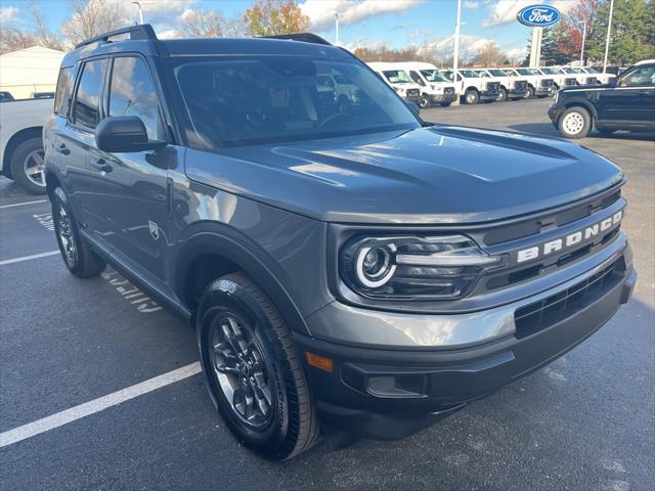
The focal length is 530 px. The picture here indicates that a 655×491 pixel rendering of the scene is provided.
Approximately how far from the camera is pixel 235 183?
2277mm

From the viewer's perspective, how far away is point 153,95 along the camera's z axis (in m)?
2.97

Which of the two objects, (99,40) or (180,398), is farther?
(99,40)

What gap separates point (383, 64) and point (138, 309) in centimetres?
2487

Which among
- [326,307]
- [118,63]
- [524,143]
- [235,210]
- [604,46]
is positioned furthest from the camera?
[604,46]

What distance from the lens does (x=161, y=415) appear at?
2898 mm

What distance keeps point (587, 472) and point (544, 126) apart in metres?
15.2

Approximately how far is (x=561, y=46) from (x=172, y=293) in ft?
262

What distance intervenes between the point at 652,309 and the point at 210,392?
129 inches

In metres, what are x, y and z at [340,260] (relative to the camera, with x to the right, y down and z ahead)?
(0.05, 0.05, 1.88)

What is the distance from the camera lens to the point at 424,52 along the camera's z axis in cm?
7906

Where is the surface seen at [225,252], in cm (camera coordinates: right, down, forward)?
(-45, 3, 233)

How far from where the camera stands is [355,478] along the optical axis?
2.40 metres

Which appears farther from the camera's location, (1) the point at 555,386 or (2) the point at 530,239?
(1) the point at 555,386

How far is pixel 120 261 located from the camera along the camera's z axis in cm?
367

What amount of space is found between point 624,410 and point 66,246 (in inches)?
189

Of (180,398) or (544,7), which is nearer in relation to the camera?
(180,398)

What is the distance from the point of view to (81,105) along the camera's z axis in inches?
165

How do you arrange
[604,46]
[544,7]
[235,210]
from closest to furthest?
1. [235,210]
2. [544,7]
3. [604,46]

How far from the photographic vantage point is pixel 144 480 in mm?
2424

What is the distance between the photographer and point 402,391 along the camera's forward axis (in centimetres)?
191

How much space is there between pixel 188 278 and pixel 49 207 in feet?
22.4

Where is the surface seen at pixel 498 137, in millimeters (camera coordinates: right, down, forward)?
(944, -595, 2912)
